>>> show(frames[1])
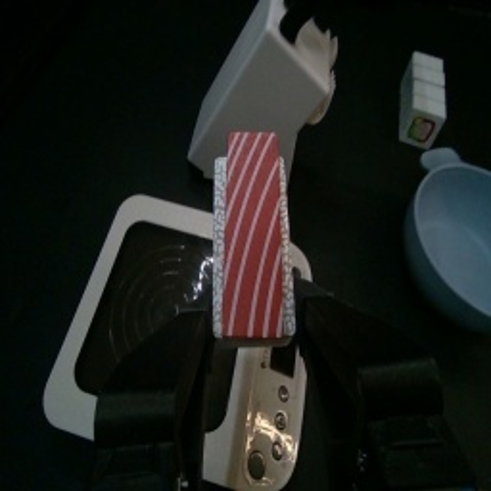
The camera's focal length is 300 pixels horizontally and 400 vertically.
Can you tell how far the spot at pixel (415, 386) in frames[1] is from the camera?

Approximately 2.9 in.

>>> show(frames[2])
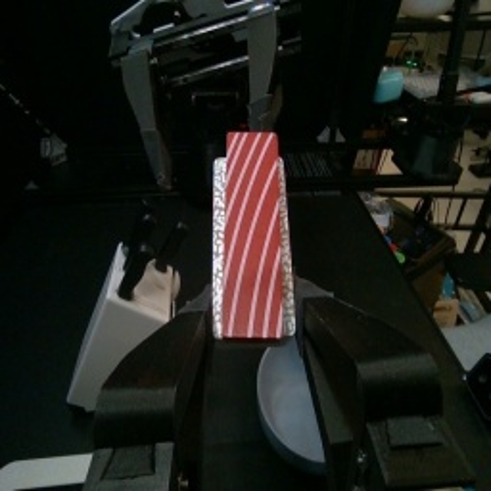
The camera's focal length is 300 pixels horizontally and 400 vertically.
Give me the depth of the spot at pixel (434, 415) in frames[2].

Approximately 2.9 in.

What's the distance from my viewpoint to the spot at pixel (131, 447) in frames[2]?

Approximately 2.7 in.

